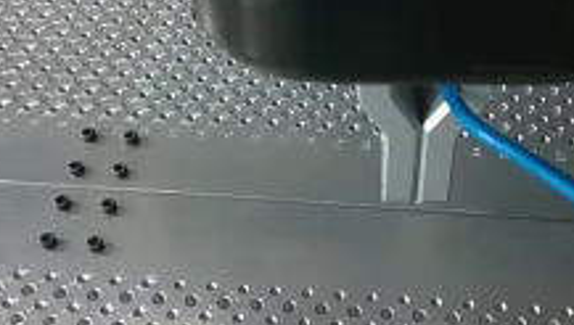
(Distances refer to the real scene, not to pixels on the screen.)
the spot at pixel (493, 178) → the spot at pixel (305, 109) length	15 centimeters.
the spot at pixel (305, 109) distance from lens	60 centimeters.
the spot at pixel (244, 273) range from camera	51 centimeters.
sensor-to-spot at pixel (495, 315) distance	48 centimeters.
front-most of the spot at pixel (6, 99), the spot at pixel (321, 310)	The spot at pixel (321, 310).
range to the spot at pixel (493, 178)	55 centimeters.
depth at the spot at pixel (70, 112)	61 centimeters.
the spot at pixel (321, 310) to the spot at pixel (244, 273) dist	5 centimeters.
